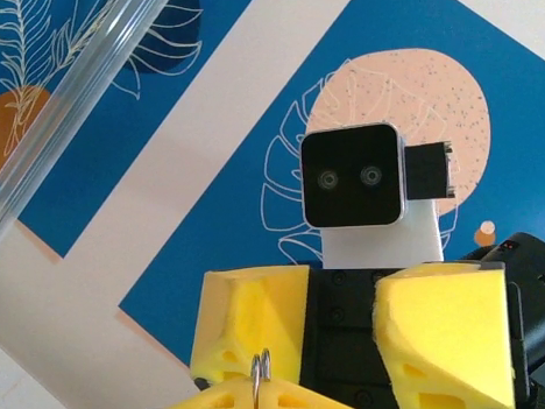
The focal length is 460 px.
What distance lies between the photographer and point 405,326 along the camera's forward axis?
0.320 feet

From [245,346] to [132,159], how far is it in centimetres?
58.6

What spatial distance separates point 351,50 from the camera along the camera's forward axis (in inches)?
24.91

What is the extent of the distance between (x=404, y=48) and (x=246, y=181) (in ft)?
0.90

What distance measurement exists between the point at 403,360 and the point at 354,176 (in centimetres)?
10.2

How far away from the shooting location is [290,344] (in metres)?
0.15

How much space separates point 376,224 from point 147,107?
547mm

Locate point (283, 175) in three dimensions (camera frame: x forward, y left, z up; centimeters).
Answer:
(63.6, -1.5, 3.9)

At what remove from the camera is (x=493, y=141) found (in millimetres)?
606

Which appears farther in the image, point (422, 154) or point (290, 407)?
point (422, 154)

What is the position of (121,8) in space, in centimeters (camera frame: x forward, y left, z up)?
(63.5, 20.8, 26.9)

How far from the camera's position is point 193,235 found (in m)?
0.65

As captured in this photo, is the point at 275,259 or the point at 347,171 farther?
the point at 275,259

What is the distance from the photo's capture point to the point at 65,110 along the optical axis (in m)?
0.65

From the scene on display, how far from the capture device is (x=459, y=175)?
1.999 ft

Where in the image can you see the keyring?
(261,364)

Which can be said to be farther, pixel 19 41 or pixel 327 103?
pixel 327 103

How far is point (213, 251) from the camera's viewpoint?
0.64 metres
